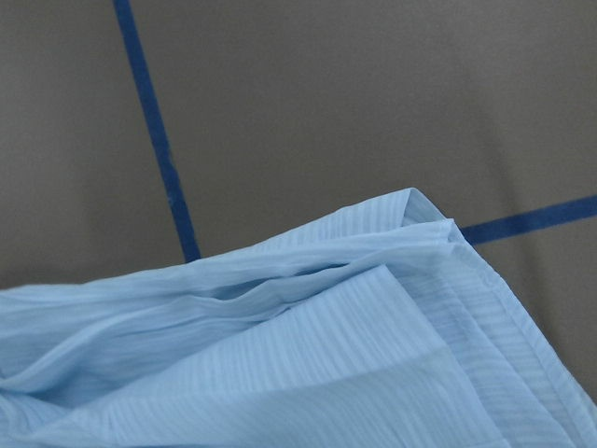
What's the camera's distance to the point at column 173, row 343 in centimeters? Return JSON. Answer: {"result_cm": 22.9}
What's the distance to the point at column 36, row 189 from the camera position in centimeters? Return JSON. Answer: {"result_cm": 25.7}
What distance separates the point at column 368, row 40 from the point at column 173, row 343 in centimeters? Return JSON. Answer: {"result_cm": 19.0}
What is the depth value of the point at column 319, row 226 in centimeters? Return JSON. Answer: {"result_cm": 21.8}
What's the straight distance from the point at column 360, row 242 over to the point at column 521, row 28 in centimeters? Return JSON. Answer: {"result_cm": 13.1}
